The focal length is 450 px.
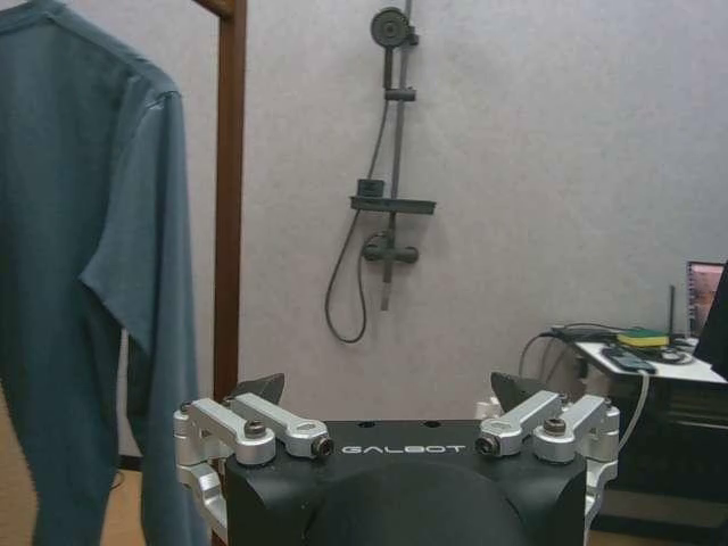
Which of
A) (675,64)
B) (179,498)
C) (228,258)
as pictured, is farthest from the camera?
(675,64)

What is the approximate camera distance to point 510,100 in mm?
1503

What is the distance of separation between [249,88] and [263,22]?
0.233 meters

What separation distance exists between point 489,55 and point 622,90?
0.450 meters

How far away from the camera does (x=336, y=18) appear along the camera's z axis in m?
1.536

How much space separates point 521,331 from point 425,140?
748 millimetres

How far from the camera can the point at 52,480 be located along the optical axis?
536mm

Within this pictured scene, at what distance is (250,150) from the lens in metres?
1.621

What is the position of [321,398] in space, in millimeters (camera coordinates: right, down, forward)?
(-167, 451, 1691)

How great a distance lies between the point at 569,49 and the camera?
1.463 m

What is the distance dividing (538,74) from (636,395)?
41.28 inches

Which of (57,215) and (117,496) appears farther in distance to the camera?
(117,496)

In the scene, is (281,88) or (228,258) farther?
(281,88)

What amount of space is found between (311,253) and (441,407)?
0.741 meters

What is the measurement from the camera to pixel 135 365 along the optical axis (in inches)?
20.45

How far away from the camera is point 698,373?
1.068 meters

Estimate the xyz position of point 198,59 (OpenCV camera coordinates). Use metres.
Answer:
(-0.602, -0.792, 1.604)

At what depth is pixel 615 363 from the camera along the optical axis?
1.093 m

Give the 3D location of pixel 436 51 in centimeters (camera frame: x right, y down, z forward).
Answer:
(24.0, -77.3, 151.3)

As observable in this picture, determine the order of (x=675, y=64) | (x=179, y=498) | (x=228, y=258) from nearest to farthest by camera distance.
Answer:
(x=179, y=498), (x=228, y=258), (x=675, y=64)

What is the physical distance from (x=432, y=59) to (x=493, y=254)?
2.283 ft

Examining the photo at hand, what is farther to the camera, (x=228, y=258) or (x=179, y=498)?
(x=228, y=258)

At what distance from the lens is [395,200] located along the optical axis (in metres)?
1.457
